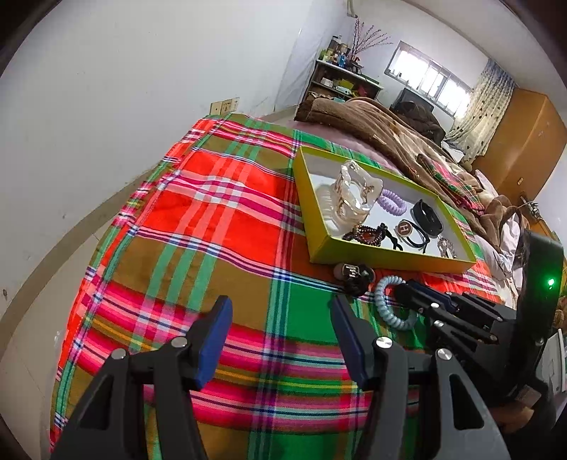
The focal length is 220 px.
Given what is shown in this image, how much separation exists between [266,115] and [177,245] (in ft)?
5.549

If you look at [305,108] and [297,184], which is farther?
[305,108]

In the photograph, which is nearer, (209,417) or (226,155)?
(209,417)

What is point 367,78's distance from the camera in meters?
1.757

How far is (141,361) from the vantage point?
6.3 cm

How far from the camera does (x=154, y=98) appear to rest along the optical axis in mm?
575

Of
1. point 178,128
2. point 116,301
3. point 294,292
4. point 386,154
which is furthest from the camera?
point 178,128

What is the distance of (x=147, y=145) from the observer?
69.6 cm

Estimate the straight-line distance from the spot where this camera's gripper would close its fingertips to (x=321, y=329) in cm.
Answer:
4.0

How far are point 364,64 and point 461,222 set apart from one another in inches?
97.38

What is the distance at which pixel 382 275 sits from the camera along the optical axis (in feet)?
0.630

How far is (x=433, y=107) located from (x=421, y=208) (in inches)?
100.70

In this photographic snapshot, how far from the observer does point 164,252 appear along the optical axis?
139 millimetres

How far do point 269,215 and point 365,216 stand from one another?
95 millimetres

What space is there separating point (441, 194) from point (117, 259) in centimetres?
74.0

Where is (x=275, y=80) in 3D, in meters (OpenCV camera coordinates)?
(-0.033, -1.196, 1.268)

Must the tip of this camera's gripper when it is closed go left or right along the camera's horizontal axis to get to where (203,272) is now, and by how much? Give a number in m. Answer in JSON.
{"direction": "left", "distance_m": 0.051}

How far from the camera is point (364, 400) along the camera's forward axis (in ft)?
0.374

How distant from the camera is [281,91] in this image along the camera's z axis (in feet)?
4.775

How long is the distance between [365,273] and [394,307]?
0.047m

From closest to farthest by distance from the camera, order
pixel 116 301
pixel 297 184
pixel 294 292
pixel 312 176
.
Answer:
pixel 116 301
pixel 294 292
pixel 297 184
pixel 312 176

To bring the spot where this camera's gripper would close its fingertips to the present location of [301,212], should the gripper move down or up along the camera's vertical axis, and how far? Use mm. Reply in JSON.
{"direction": "up", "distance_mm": 65}

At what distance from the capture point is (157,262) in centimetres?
13.3

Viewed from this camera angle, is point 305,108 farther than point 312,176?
Yes

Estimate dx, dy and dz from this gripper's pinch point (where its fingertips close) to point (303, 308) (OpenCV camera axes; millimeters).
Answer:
(17, 11, 18)

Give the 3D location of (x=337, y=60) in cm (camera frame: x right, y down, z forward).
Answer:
(59.4, -189.2, 160.2)

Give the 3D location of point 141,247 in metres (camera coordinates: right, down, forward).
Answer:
(-0.101, 0.003, 0.137)
